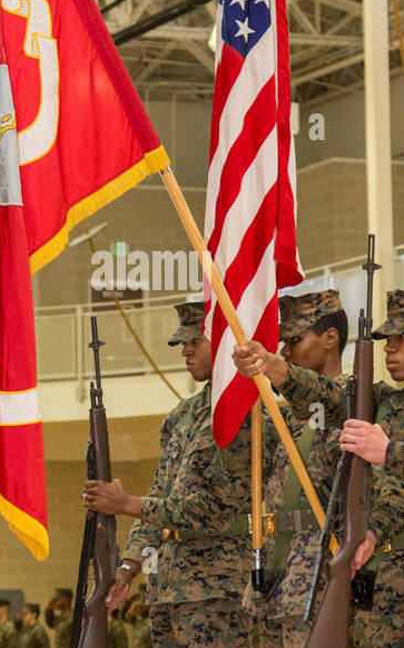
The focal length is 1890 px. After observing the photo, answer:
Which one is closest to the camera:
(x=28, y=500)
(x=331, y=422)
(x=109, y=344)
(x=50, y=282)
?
(x=28, y=500)

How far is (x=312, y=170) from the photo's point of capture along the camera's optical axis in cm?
2328

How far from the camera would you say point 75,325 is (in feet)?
63.5

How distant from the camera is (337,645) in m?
4.76

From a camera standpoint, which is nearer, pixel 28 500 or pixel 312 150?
pixel 28 500

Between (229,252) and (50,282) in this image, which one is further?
(50,282)

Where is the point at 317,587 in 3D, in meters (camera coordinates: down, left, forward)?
(0.68, -0.30, 4.86)

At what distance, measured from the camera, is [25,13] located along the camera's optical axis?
488 centimetres

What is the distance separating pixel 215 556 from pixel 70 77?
151cm

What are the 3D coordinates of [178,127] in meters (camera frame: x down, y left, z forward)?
(-2.55, 0.30, 24.50)

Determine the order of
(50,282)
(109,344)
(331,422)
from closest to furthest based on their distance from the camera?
(331,422) < (109,344) < (50,282)

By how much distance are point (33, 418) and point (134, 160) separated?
0.76m

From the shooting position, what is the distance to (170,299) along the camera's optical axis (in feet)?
64.4

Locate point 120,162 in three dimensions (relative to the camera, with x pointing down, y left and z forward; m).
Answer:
(-0.42, 0.21, 4.87)

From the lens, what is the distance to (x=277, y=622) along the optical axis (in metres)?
5.34

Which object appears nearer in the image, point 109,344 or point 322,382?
point 322,382

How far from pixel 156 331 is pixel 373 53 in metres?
4.75

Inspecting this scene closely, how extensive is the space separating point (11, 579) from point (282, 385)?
1603 cm

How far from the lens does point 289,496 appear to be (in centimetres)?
536

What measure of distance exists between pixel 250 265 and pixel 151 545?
981mm

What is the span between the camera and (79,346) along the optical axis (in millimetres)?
19426

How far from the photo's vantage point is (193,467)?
5.58 meters

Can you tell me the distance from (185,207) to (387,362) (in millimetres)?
765
